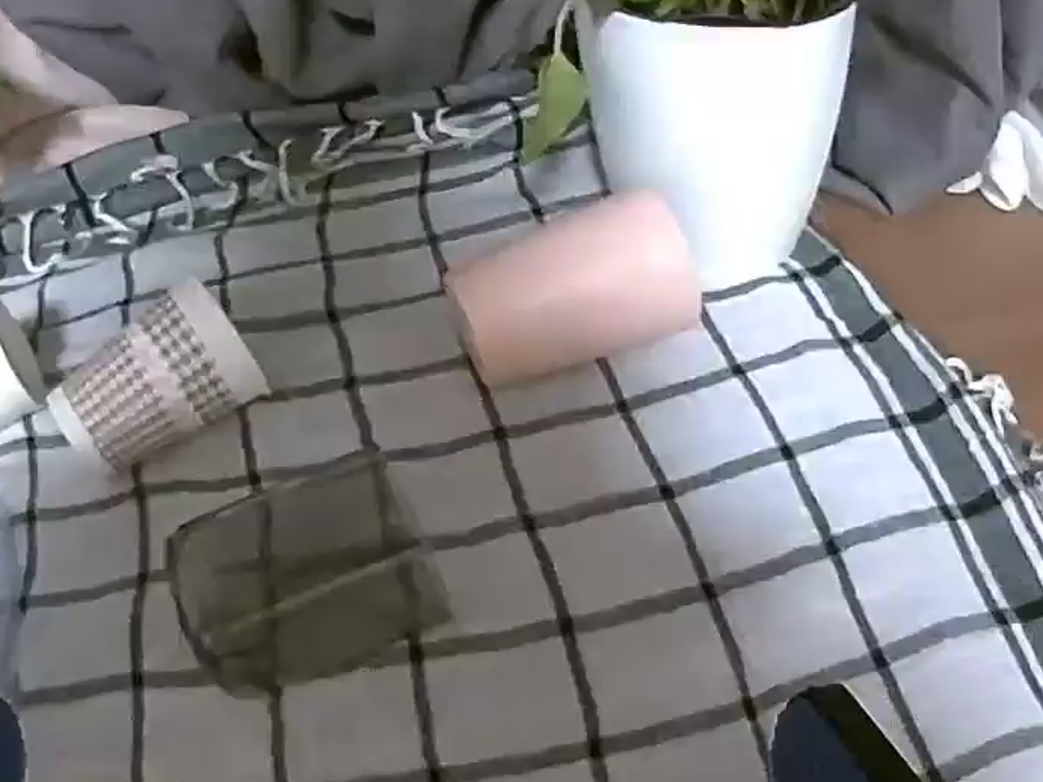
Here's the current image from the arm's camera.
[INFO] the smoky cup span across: 10.6 cm
